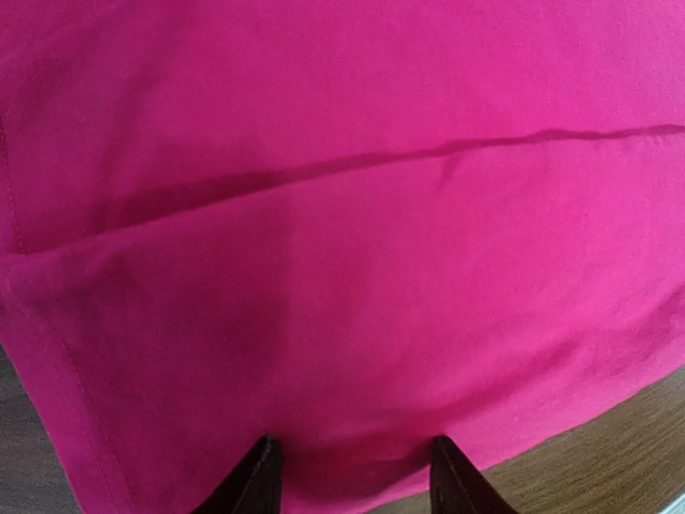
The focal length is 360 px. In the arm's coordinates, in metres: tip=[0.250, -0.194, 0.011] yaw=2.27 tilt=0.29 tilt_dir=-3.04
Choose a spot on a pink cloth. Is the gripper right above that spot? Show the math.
Pink cloth: at (350, 229)
Spot straight below the gripper: (353, 448)
Gap right in the image ≈ -0.001 m
Gap up in the image ≈ 0.062 m
Image right, in the arm's axes = (cos(yaw), sin(yaw)) = (cos(2.27), sin(2.27)) = (-0.644, 0.765)
Image up, in the arm's axes = (-sin(yaw), cos(yaw)) = (-0.765, -0.644)
Move = gap right × image right + gap up × image up = -0.001 × (-0.644, 0.765) + 0.062 × (-0.765, -0.644) = (-0.047, -0.041) m
New position = tip + move = (0.250, -0.194) + (-0.047, -0.041) = (0.203, -0.235) m
Length of the move = √((-0.047)² + (-0.041)²) = 0.062 m
Lined up (within 0.02 m)? 0.062 ≥ 0.02, so no
